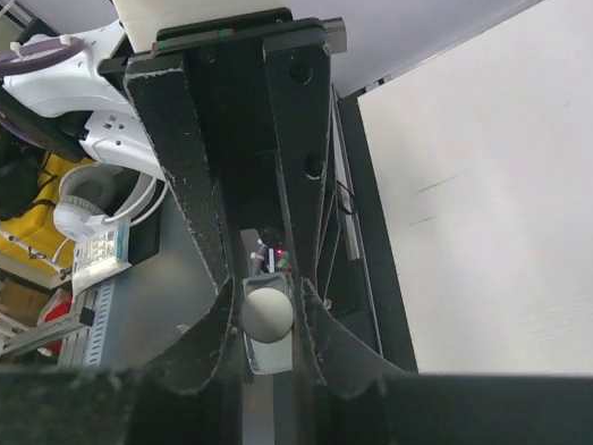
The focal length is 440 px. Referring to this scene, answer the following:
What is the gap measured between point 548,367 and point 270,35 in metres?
0.36

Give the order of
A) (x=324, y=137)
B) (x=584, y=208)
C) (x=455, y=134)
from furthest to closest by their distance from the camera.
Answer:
1. (x=455, y=134)
2. (x=584, y=208)
3. (x=324, y=137)

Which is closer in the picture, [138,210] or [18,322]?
[138,210]

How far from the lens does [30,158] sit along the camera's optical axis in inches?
91.34

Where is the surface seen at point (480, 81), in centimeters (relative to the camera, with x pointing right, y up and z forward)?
(22.7, 17.5, 56.3)

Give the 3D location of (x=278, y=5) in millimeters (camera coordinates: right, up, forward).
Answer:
(-6, 75, 155)

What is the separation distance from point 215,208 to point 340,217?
38.8cm

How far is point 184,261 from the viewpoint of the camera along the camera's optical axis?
689 mm

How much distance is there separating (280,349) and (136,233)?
69.5cm

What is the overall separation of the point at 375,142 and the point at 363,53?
0.17 meters

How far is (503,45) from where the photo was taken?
0.57m

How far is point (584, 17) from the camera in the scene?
1.726ft

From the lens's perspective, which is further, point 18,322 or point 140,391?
point 18,322

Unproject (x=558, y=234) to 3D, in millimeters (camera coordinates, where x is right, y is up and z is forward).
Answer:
(243, -11, 421)

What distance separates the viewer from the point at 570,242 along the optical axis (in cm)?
41.1

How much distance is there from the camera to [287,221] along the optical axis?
0.17 m

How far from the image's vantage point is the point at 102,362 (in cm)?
68.0

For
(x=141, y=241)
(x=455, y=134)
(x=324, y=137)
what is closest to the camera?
(x=324, y=137)

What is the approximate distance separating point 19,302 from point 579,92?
2.64 meters

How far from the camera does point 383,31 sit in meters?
0.65

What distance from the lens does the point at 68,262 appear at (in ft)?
7.62

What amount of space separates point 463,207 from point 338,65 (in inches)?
13.10

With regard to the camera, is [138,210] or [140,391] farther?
[138,210]
